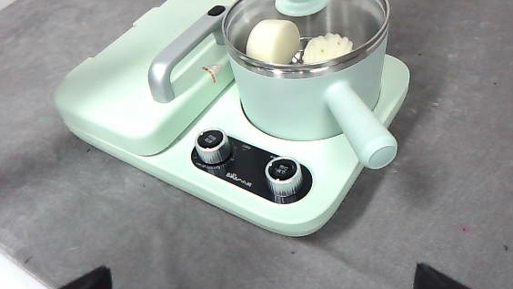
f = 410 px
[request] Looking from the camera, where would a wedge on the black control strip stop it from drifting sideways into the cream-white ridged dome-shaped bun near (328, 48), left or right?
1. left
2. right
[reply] 2.
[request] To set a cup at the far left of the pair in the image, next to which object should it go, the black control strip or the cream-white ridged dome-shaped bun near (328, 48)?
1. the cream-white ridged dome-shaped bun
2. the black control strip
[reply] 2.
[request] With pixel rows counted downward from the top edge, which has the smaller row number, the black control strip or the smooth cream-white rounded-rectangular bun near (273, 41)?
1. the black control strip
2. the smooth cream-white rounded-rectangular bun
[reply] 2.
